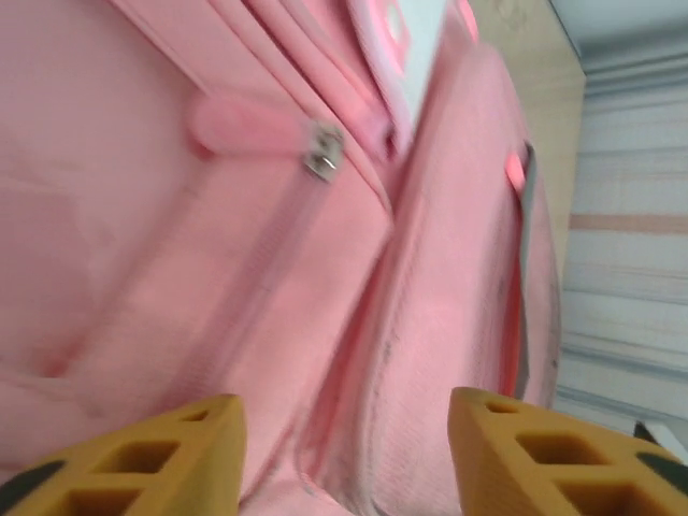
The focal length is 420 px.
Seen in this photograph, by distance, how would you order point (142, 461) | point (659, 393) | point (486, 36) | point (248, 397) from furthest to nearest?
point (659, 393), point (486, 36), point (248, 397), point (142, 461)

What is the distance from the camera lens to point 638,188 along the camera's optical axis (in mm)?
667

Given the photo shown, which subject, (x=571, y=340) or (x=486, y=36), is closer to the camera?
(x=486, y=36)

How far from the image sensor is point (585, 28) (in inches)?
26.49

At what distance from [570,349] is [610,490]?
0.749 m

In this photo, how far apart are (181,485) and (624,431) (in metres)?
0.792

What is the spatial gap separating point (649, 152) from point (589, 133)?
0.312ft

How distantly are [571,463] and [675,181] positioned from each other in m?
0.753

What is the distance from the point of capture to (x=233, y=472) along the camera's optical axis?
0.281ft

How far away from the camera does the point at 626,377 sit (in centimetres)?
65.7

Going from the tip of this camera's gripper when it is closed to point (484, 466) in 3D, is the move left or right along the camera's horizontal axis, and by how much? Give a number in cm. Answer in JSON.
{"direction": "right", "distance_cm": 2.3}

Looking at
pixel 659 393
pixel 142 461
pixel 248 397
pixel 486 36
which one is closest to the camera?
pixel 142 461

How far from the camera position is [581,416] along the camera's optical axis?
692mm

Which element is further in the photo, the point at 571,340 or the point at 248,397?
the point at 571,340

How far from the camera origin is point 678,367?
0.616 metres

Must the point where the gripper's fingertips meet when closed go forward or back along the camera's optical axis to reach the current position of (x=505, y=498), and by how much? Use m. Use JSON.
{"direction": "back", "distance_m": 0.029}

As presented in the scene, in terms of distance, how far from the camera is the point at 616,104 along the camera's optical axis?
69.5 cm

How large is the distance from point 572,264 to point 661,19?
1.273 ft

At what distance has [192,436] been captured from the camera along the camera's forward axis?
72 millimetres

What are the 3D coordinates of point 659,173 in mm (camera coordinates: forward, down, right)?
(651, -132, 498)

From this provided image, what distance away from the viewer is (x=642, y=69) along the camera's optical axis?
0.675 meters

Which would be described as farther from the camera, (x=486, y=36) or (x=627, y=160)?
(x=627, y=160)

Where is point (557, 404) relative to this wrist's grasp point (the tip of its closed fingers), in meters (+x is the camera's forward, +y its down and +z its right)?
(0.623, 0.217, 0.370)

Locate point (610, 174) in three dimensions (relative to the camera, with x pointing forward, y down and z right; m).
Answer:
(0.693, -0.138, 0.448)

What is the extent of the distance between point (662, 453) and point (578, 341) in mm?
738

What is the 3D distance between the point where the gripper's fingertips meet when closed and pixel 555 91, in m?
0.615

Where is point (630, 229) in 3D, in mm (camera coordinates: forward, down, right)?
(670, -46, 466)
